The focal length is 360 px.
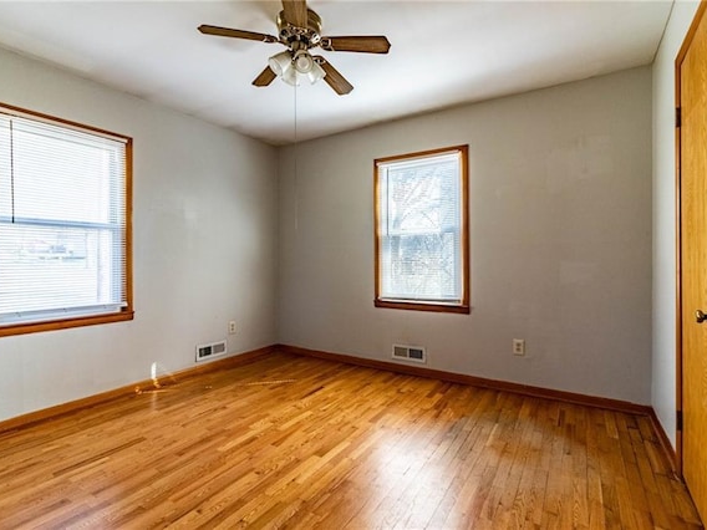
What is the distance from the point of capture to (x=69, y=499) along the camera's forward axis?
177cm

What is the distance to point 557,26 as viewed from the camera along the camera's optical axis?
218 cm

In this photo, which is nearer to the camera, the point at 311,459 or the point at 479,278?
the point at 311,459

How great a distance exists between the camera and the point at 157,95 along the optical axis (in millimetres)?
3198

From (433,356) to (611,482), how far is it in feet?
5.84

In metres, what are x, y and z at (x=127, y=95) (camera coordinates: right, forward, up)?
(-1.96, 3.17, 1.48)

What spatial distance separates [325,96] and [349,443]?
2.77 m

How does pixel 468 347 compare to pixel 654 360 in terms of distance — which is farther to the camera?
pixel 468 347

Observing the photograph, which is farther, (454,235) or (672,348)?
(454,235)

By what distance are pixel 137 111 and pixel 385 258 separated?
2676mm

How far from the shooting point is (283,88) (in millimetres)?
3048

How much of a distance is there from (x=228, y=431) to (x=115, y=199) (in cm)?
217

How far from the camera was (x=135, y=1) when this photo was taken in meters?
2.03

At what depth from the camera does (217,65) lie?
2689 mm

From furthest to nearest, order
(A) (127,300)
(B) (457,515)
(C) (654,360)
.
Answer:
1. (A) (127,300)
2. (C) (654,360)
3. (B) (457,515)

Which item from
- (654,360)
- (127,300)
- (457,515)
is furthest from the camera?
(127,300)

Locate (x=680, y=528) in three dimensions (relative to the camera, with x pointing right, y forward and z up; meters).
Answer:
(1.39, 1.48, -1.12)

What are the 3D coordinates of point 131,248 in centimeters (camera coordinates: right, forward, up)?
(-194, 319, 15)

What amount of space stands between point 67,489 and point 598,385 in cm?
345

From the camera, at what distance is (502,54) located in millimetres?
2470

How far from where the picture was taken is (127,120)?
3.17 m

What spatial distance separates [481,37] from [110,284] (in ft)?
11.2

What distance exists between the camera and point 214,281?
3907 mm
